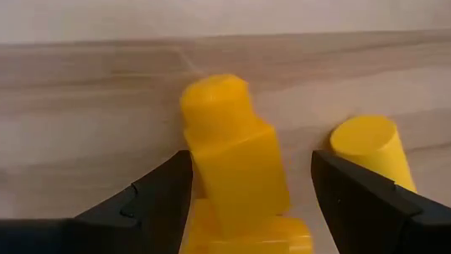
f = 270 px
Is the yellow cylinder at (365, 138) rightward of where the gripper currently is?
Yes
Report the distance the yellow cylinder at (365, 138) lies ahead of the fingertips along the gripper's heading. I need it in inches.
0.9 in
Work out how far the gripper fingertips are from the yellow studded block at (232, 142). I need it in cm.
1.8 cm
